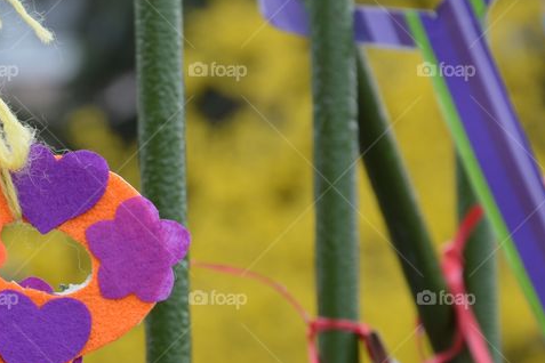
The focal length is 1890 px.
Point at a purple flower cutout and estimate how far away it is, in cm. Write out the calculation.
Pixel: (137, 251)
Endpoints: (135, 293), (141, 196)
Size in the image = √((141 − 135)² + (293 − 196)²) = 97 px
Physical size ≈ 2.8 cm
Depth = focal length × physical size ÷ size in the image = 1890 × 2.8 ÷ 97 = 54.6 cm
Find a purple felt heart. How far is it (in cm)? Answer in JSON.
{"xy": [35, 331], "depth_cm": 54.2}
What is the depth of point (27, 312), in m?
0.54
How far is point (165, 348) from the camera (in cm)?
60.6
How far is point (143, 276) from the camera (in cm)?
55.0
